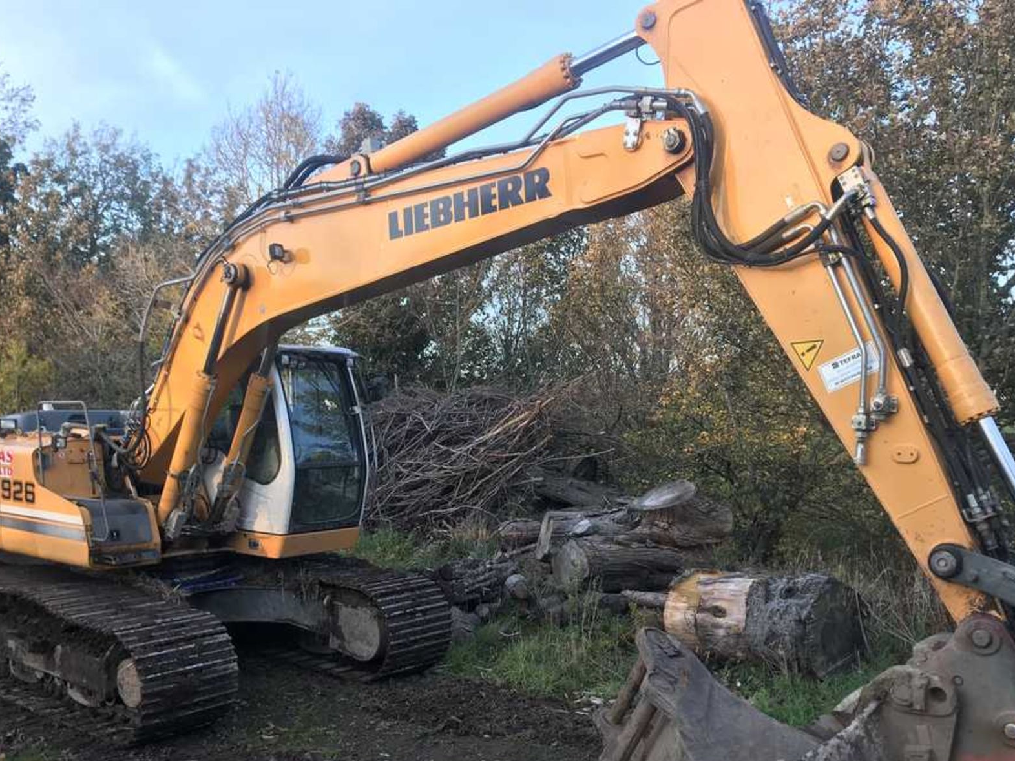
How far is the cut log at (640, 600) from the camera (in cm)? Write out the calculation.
Endpoints: (620, 595), (667, 598)
Actual size ~ 34.5 cm
Apparent size = sqrt((667 - 620)**2 + (598 - 595)**2) = 47 px
Focal length ~ 910 px
Depth = focal length * actual size / apparent size = 910 * 34.5 / 47 = 668.0 cm
